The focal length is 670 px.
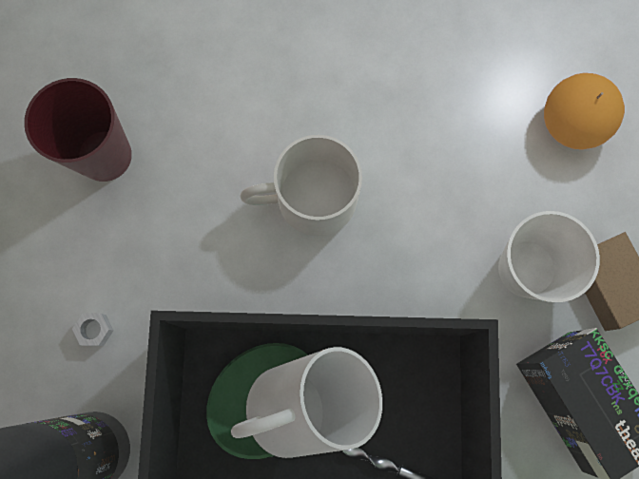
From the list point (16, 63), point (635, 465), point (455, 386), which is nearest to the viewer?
point (635, 465)

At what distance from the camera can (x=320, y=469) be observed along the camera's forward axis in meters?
0.664

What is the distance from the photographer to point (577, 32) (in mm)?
760

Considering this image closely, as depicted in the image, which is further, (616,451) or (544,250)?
(544,250)

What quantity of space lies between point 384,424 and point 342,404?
112 millimetres

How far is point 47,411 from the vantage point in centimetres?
67.7

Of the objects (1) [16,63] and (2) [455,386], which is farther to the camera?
(1) [16,63]

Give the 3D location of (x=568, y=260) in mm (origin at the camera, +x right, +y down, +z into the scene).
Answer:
(253, 22, 676)

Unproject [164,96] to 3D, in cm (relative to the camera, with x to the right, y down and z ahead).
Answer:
(-17.2, -15.9, 74.3)

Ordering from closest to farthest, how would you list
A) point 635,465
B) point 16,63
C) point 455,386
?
point 635,465 → point 455,386 → point 16,63

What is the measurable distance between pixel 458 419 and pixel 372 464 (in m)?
0.098

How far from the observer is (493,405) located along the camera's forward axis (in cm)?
56.3

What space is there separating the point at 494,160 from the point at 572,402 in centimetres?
26.9

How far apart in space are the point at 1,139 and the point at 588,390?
654mm

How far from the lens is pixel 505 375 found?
68.5 centimetres

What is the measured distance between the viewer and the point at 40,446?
0.485 meters

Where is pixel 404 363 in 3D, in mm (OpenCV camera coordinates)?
(87, 127, 684)

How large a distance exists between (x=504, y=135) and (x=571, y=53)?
0.127 m

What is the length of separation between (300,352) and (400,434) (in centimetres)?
13.4

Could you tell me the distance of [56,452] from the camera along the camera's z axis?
1.619 ft

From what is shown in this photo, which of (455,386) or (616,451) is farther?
(455,386)

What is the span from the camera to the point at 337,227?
2.279ft

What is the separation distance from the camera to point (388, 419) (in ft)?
2.209
